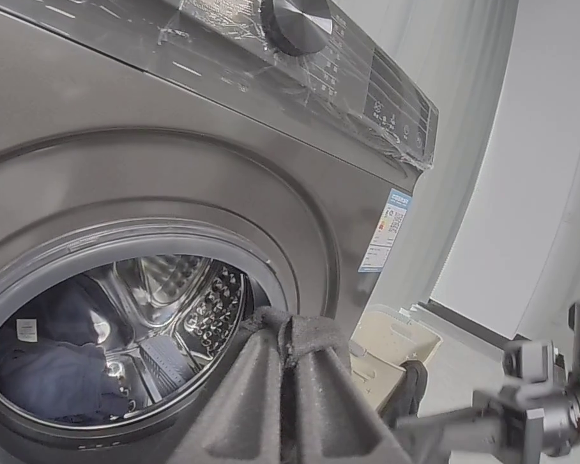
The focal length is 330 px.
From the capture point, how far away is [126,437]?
0.365 metres

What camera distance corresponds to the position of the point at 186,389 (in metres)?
0.433

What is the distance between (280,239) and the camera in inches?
12.44

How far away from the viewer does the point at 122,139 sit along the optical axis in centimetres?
18.3

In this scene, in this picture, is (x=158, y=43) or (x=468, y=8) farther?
(x=468, y=8)

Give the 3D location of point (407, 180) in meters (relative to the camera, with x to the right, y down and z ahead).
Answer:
(0.156, -0.064, 0.421)

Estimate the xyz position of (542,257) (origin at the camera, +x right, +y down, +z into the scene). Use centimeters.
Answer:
(167.9, 24.9, 193.5)

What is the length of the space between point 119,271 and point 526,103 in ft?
8.624

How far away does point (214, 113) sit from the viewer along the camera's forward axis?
20.6 cm

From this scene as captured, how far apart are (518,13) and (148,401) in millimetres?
3155

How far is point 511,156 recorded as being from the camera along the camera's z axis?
2040mm

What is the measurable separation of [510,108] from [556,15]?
0.902m

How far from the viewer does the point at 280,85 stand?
22.6cm

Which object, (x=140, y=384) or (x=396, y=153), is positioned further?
(x=140, y=384)

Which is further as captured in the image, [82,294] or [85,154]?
[82,294]

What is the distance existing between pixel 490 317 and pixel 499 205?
2.539 feet

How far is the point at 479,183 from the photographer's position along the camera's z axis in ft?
7.137

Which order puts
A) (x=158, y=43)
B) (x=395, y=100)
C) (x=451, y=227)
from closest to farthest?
1. (x=158, y=43)
2. (x=395, y=100)
3. (x=451, y=227)

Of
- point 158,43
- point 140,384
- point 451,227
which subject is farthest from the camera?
point 451,227

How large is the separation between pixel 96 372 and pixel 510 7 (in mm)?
3004

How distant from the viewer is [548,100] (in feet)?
6.120

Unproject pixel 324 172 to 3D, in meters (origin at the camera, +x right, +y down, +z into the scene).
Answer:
(0.032, -0.054, 0.303)

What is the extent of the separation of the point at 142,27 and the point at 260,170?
0.462ft
